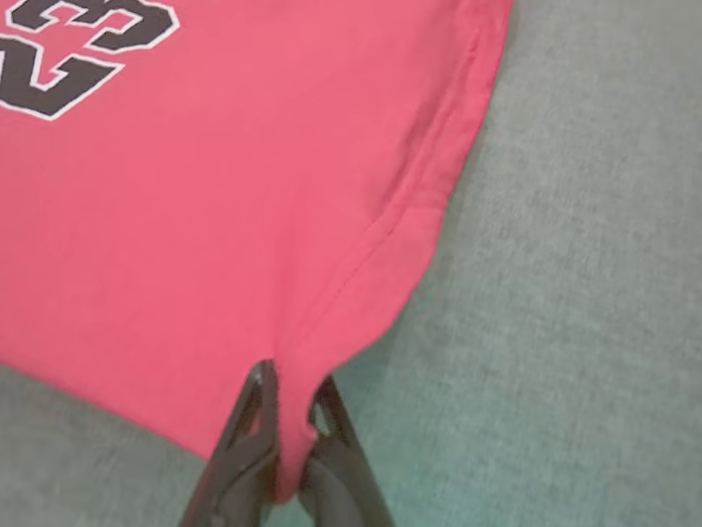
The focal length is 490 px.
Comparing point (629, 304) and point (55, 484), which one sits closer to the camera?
point (55, 484)

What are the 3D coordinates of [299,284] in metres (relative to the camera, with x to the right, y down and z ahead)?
(-0.015, 0.006, 0.145)

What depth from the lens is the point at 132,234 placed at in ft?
0.51

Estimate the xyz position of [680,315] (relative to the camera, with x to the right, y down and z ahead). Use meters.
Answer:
(0.108, 0.018, 0.173)

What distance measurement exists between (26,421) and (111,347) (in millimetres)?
42

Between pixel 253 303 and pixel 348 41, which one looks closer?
pixel 253 303

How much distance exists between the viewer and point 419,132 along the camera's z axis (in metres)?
0.19

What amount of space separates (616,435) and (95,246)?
0.567ft

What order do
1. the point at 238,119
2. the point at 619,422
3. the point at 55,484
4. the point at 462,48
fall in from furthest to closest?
the point at 462,48 → the point at 238,119 → the point at 619,422 → the point at 55,484

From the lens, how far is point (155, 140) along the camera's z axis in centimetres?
17.9

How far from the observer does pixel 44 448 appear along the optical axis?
13.6 cm

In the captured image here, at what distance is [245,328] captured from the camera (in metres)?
0.14

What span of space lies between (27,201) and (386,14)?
0.16 meters

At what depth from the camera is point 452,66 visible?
0.21m

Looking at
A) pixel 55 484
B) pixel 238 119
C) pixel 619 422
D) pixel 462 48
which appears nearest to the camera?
pixel 55 484

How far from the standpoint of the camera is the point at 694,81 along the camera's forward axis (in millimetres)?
238

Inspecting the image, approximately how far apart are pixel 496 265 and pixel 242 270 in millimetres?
87

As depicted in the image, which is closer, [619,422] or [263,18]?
[619,422]

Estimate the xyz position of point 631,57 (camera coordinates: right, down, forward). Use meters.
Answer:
(0.121, -0.089, 0.243)

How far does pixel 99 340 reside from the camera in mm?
137

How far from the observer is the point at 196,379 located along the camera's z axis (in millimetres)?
132

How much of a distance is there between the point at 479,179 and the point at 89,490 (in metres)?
0.17

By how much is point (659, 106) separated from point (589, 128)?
36mm
